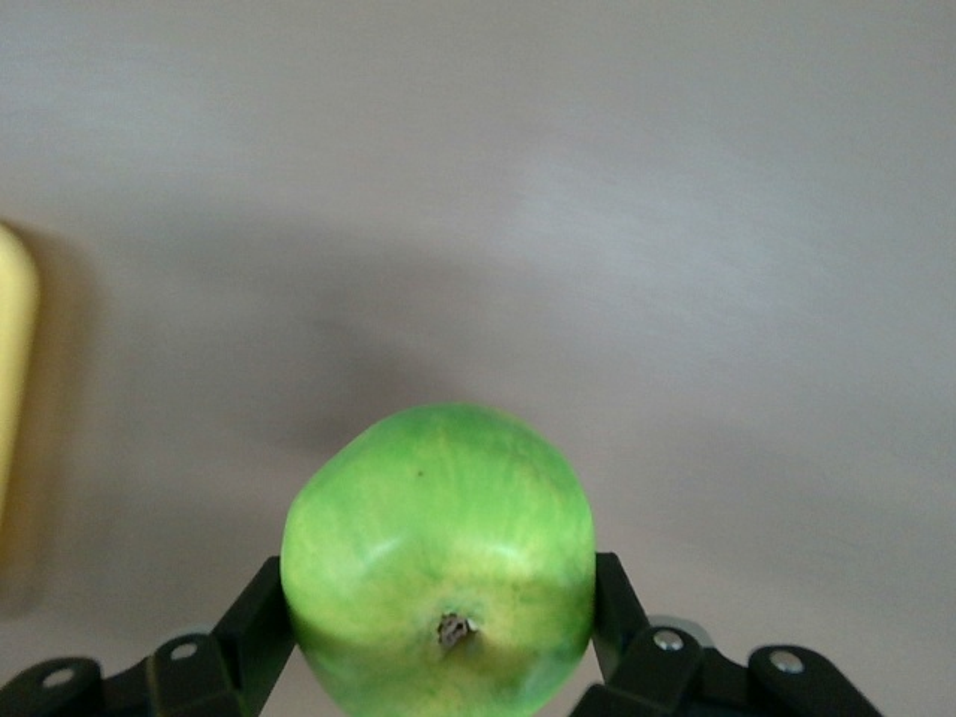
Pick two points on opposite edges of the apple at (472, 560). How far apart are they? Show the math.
Actual span ≈ 7.2 cm
Endpoints: (281, 560), (593, 560)
Apparent span = 593 − 281 = 312 px
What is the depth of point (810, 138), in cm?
30.1
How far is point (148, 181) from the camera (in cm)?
32.4
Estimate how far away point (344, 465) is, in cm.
13.8
